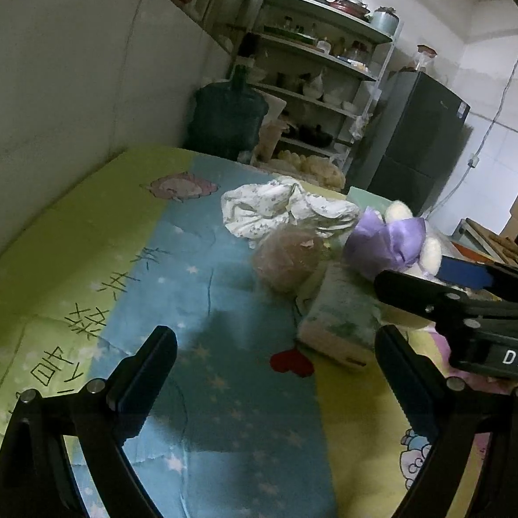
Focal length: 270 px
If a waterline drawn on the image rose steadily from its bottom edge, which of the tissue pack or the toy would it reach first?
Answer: The tissue pack
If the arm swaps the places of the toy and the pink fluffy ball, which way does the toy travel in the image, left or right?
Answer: Left
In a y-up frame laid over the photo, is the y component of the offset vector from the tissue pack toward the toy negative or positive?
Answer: Positive
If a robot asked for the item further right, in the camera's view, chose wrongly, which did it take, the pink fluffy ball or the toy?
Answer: The pink fluffy ball
